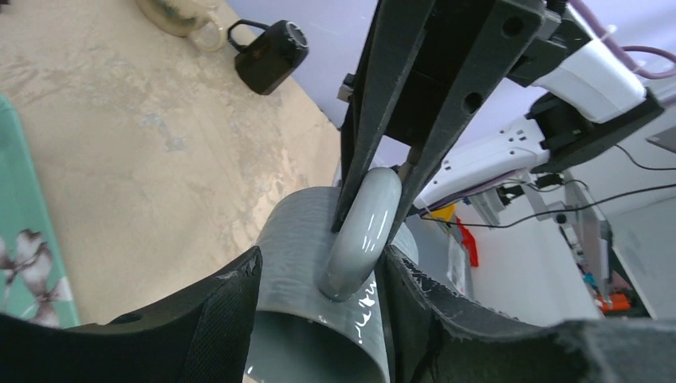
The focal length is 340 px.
What's the distance from my viewpoint to the point at (x=416, y=187)?
Answer:
16.3 cm
What's the distance from my viewpoint to the point at (x=314, y=104)?
Answer:
73.4 cm
What's the distance from my viewpoint to the point at (x=265, y=108)?
Answer:
59.3 cm
